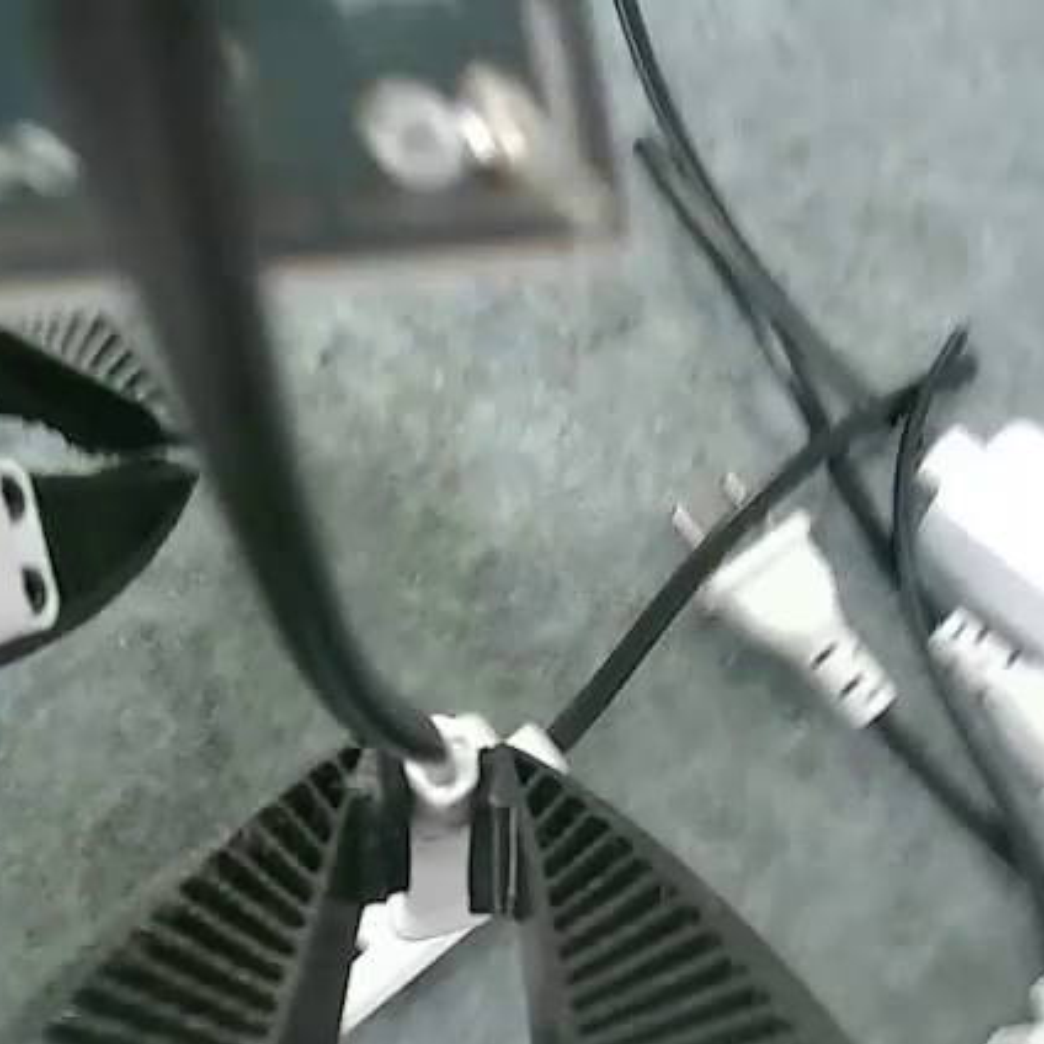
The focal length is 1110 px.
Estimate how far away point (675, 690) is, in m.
0.217
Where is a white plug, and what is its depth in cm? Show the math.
Pixel: (776, 592)
Endpoints: (746, 549), (870, 720)
Size in the image = sqrt((870 - 746)^2 + (720 - 549)^2) = 211 px
True size ≈ 4.0 cm
Distance from the camera = focal length * true size / size in the image = 1110 * 4.0 / 211 = 21.0 cm
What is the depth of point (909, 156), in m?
0.263
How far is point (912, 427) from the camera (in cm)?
22.9
